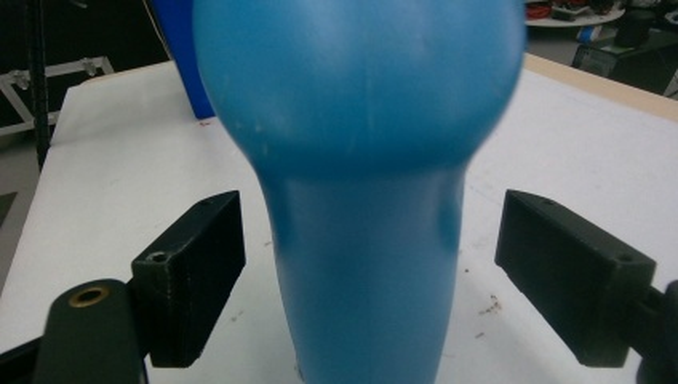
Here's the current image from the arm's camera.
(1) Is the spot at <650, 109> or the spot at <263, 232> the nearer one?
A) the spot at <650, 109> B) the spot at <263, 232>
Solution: B) the spot at <263, 232>
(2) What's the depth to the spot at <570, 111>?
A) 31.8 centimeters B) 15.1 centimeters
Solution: A) 31.8 centimeters
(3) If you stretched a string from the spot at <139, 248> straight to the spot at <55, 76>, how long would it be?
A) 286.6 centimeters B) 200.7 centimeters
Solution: B) 200.7 centimeters
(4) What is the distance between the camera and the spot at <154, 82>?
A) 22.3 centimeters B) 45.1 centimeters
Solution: B) 45.1 centimeters
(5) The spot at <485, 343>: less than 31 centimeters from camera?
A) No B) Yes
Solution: B) Yes
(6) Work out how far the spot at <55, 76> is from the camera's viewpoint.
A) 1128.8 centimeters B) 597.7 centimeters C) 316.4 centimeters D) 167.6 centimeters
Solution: D) 167.6 centimeters
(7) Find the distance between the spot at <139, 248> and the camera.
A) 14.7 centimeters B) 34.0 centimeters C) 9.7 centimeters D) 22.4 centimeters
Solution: D) 22.4 centimeters
